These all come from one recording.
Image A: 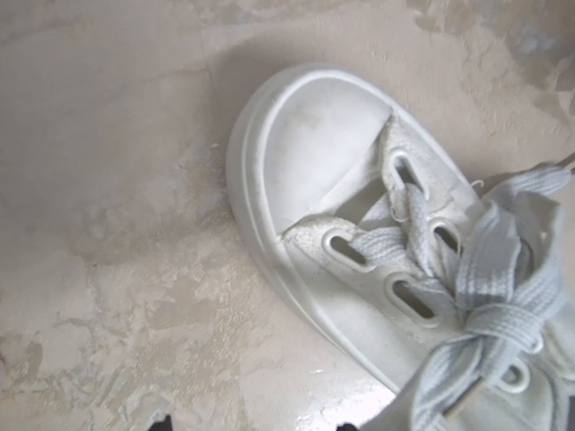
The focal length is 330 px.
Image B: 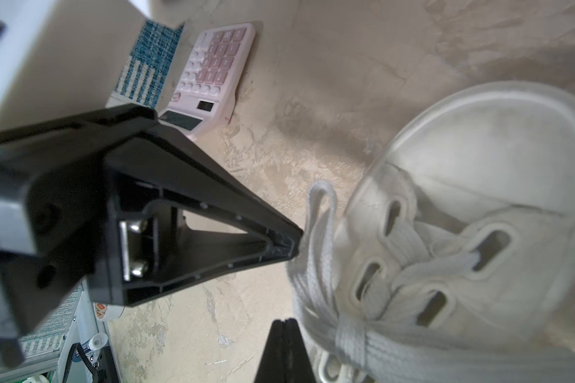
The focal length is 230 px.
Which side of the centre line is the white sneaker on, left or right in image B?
right
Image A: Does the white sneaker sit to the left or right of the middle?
right
